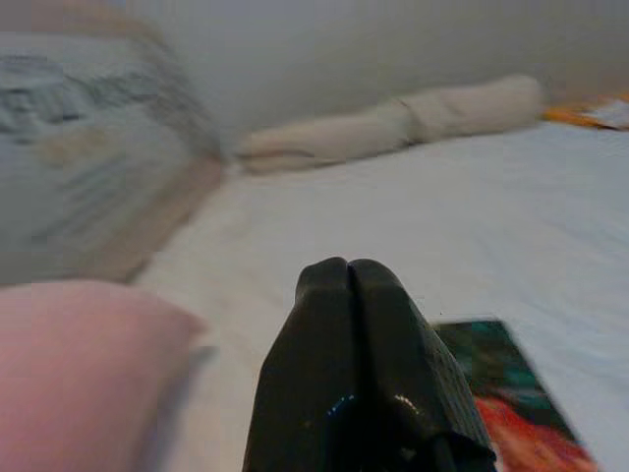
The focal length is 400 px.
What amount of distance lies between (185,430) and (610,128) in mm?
1068

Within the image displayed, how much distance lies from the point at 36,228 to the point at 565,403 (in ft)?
2.052

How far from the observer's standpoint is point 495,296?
0.446 meters

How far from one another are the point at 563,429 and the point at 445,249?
0.305 metres

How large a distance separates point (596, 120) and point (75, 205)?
3.689ft

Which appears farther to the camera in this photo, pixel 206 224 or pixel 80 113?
pixel 206 224

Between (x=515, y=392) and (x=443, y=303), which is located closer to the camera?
(x=515, y=392)

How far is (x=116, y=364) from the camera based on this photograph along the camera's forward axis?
0.901ft

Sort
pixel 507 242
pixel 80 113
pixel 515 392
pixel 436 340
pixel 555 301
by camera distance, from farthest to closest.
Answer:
pixel 80 113 > pixel 507 242 > pixel 555 301 > pixel 515 392 > pixel 436 340

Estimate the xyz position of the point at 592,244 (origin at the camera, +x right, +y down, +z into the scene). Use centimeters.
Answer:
(34.8, 1.2, 50.9)

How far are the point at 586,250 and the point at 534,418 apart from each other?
296 mm

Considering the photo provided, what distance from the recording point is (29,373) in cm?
23.6

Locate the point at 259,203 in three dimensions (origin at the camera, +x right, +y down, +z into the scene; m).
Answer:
(-0.128, -0.070, 0.903)

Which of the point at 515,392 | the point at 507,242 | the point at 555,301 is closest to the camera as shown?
the point at 515,392

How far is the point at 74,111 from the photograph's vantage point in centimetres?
68.6

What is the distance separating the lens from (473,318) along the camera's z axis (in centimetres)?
41.8

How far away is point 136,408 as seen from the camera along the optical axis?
0.913 ft

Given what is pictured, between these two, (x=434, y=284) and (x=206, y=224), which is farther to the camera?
(x=206, y=224)

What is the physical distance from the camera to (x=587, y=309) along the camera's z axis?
400 mm

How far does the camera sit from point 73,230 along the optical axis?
606mm

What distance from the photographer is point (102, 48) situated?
857 mm

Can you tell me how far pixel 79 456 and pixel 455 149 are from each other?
0.959m

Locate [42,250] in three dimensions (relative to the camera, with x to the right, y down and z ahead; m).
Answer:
(-0.368, 0.021, 0.540)
